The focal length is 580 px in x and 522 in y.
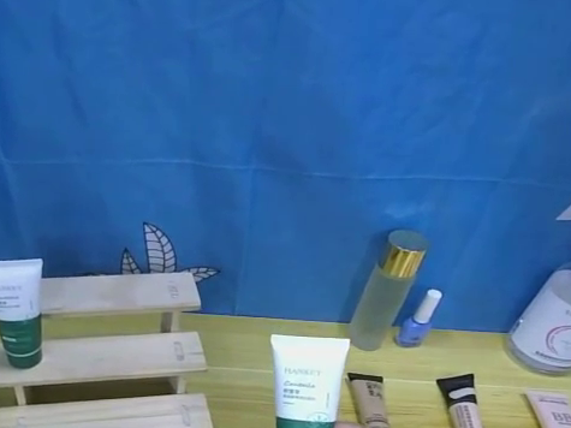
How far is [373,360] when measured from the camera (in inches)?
27.02

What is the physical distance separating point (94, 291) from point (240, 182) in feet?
0.640

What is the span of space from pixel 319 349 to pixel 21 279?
9.35 inches

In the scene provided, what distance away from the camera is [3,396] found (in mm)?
549

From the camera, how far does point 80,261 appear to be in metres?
0.633

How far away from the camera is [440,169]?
629 millimetres

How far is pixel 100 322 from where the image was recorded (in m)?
0.627

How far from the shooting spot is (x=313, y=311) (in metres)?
0.718

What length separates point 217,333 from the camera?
2.521 ft

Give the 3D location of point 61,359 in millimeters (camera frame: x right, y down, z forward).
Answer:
(-206, 149, 505)

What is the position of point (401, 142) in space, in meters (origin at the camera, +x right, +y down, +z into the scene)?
(0.105, -0.071, 0.607)

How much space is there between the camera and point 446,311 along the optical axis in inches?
29.03

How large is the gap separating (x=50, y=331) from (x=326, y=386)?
354 mm

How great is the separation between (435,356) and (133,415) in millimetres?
370

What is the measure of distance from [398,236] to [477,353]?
20.8cm

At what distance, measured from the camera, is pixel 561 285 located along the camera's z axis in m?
0.698

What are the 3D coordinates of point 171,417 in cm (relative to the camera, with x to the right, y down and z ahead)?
(-10.3, 21.0, 51.6)
